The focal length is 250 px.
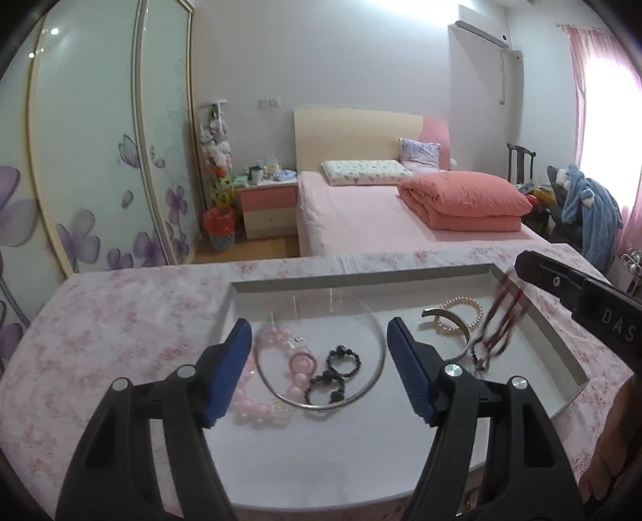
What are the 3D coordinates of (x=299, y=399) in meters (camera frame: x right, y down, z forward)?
(-0.016, 0.105, 0.166)

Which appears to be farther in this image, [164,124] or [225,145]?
[225,145]

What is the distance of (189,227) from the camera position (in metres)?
1.758

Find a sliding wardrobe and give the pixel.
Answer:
(88, 140)

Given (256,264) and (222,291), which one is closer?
(222,291)

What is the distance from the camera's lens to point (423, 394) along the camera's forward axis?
6.9 cm

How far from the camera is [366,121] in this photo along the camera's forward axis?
186.2 centimetres

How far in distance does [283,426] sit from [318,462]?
38 mm

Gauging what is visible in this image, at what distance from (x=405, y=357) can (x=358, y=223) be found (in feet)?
3.720

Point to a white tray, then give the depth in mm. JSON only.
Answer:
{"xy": [361, 278], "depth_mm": 258}

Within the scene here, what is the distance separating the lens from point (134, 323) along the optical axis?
0.231 m

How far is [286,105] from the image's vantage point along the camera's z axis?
1.767 meters

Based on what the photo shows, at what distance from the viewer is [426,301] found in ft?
0.849

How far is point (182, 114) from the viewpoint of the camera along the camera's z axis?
1.486m

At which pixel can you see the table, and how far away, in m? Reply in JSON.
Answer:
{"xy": [120, 320], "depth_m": 0.232}

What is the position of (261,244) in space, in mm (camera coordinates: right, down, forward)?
(-471, -135, 1926)

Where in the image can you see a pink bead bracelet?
(257,405)

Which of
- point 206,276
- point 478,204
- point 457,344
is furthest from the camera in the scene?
point 478,204

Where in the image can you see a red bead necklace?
[501, 320]

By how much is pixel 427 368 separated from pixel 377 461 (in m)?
0.110

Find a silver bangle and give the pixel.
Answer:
(321, 403)

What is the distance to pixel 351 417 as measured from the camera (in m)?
0.156

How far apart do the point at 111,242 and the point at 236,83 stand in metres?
1.622
